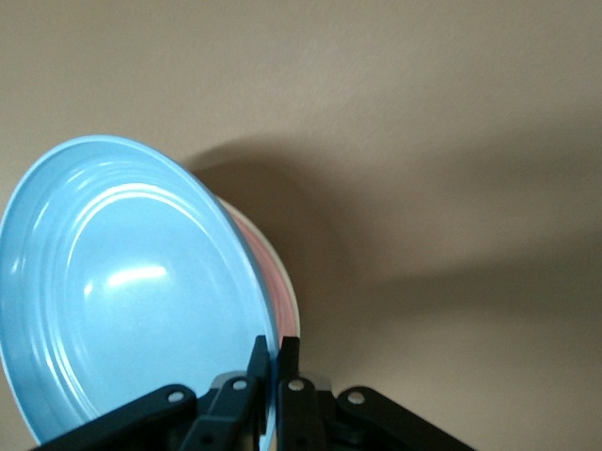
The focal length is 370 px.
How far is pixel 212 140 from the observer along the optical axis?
0.834ft

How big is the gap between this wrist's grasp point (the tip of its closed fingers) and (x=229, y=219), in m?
0.068

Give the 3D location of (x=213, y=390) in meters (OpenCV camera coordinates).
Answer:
(-0.030, 0.055, 0.122)

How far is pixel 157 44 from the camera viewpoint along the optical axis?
24.8cm

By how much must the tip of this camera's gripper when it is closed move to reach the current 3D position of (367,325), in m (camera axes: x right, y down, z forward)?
(0.056, 0.009, 0.091)

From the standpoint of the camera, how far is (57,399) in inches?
9.18

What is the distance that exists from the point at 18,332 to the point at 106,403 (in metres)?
0.076

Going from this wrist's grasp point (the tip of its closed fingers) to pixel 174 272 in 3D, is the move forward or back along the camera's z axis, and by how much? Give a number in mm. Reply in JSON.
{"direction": "forward", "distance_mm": 48}

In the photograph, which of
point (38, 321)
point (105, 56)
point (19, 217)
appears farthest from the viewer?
point (105, 56)

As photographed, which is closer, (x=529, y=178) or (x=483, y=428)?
(x=529, y=178)

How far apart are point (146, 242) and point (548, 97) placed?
237mm

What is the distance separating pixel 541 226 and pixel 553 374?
0.316ft

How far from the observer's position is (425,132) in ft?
0.694

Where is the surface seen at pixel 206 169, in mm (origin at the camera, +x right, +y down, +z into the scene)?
(-70, -41, 261)

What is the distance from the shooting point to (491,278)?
220 millimetres

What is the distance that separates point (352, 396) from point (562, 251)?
0.168 metres

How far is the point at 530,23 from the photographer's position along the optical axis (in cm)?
18.3

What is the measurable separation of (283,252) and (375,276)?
6.6cm

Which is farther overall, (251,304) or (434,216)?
(434,216)

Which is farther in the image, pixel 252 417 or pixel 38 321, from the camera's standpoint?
pixel 38 321

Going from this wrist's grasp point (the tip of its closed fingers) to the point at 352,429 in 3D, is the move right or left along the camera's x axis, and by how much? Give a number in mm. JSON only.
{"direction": "right", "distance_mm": 25}

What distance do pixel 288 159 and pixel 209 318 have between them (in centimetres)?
11.2

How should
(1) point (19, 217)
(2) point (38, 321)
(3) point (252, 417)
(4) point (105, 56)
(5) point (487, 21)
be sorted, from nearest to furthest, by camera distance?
(3) point (252, 417) < (5) point (487, 21) < (1) point (19, 217) < (2) point (38, 321) < (4) point (105, 56)

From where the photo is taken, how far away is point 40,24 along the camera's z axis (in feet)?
0.897

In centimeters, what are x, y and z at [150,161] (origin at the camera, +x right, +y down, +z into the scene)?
(-8.3, -3.6, 19.6)

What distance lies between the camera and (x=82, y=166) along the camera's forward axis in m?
0.205

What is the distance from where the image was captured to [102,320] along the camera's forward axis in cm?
23.5
